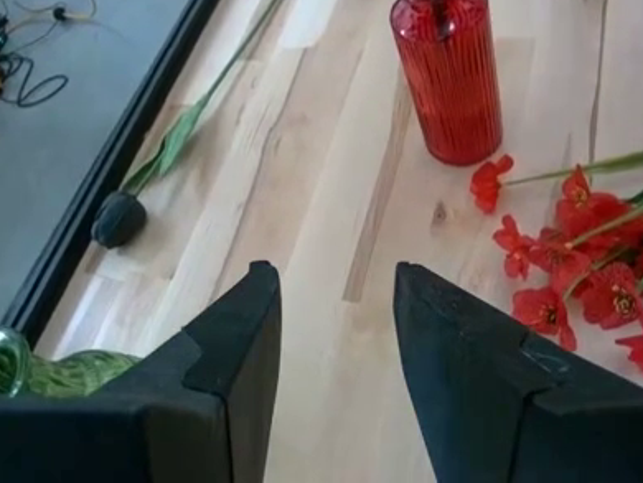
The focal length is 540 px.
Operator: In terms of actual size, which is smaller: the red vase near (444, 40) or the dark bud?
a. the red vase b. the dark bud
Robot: b
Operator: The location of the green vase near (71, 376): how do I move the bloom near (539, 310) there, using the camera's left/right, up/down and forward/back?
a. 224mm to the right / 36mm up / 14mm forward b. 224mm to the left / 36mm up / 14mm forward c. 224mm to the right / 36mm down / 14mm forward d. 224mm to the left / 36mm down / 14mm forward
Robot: d
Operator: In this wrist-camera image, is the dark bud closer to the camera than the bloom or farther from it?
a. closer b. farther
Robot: b
